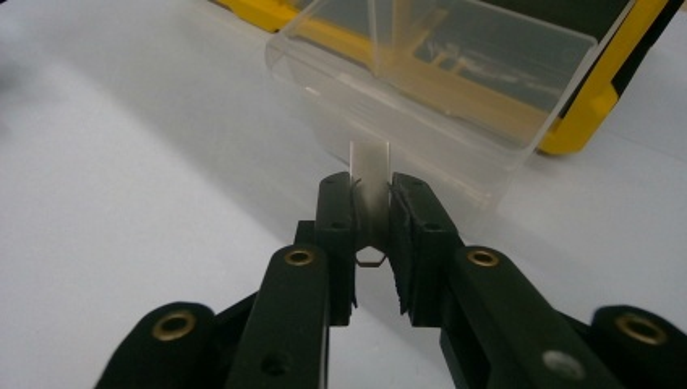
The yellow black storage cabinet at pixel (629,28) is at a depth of 14.6 cm.
